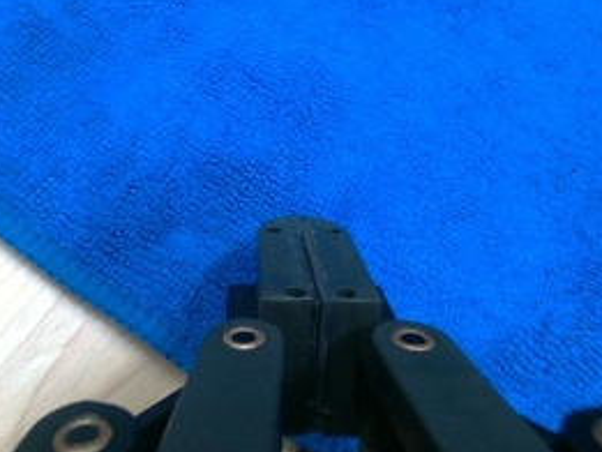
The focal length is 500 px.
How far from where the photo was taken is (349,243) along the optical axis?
0.097 metres

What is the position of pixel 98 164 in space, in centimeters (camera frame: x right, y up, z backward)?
(-4.8, 1.4, -11.3)

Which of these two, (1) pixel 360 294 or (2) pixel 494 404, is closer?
(2) pixel 494 404

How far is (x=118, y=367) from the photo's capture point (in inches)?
4.30

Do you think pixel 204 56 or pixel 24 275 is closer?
pixel 24 275

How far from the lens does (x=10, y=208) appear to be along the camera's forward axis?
99 millimetres

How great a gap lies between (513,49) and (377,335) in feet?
0.520

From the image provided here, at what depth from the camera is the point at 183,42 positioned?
148 mm

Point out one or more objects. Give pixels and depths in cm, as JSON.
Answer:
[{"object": "blue cloth", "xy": [407, 102], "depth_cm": 16.7}]

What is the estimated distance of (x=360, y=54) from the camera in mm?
170

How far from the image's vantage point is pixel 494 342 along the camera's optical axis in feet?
0.389

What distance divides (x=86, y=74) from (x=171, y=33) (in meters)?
0.032

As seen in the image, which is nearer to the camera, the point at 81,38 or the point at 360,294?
the point at 360,294

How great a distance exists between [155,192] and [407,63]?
10.3cm

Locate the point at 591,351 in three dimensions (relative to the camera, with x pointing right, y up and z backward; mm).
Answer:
(68, -30, -124)

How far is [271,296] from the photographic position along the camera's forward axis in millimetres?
78

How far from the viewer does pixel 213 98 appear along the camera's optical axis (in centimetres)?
13.9

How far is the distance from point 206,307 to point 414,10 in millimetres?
142
